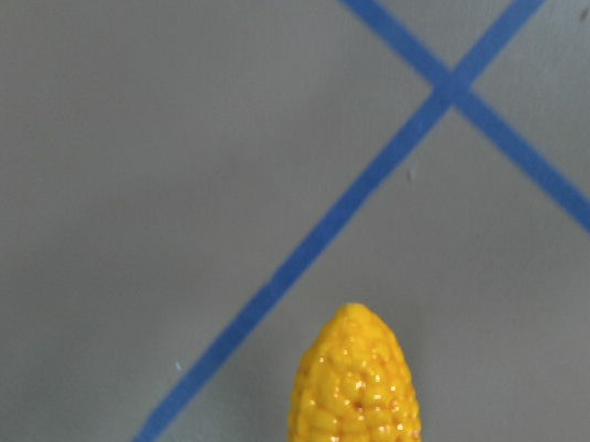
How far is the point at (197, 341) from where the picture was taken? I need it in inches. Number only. 9.3
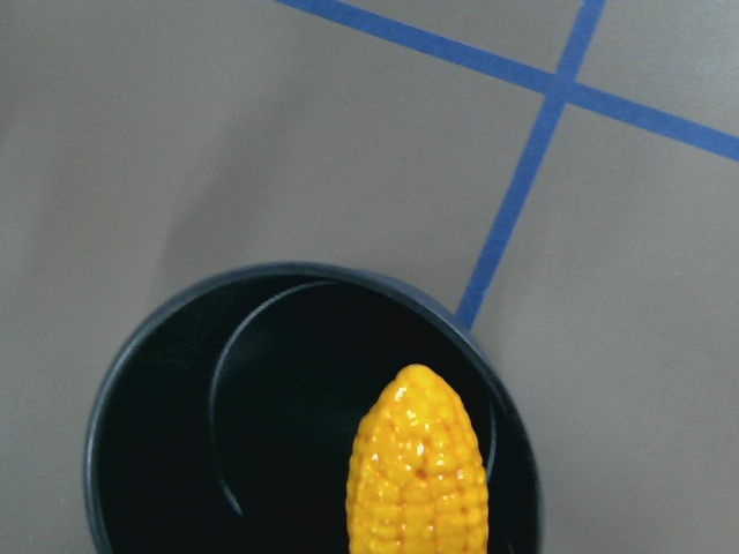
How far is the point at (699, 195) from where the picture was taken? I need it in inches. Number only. 9.6
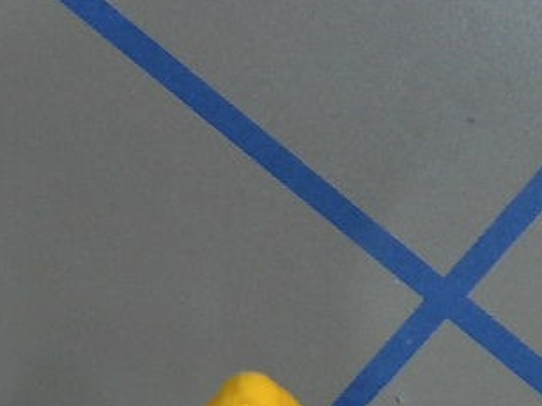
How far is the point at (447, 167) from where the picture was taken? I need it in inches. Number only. 11.4
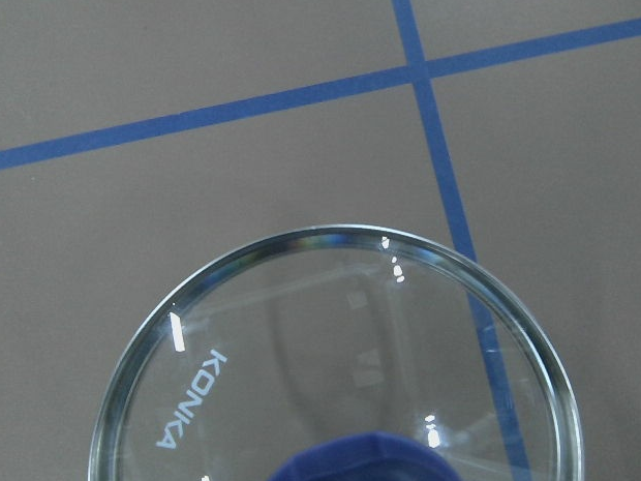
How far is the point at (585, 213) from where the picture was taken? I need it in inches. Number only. 10.2
